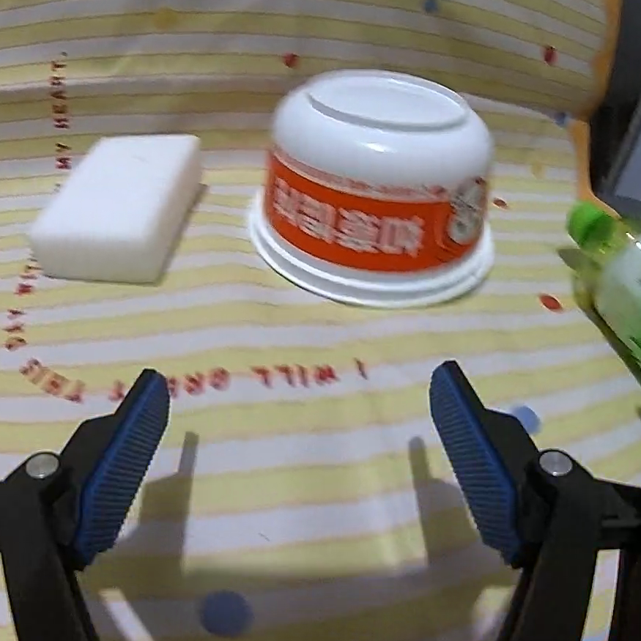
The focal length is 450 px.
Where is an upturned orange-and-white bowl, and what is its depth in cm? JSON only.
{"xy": [373, 194], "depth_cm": 18.9}
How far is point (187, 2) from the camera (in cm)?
23.8
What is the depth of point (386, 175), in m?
0.183
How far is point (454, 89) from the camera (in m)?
0.307
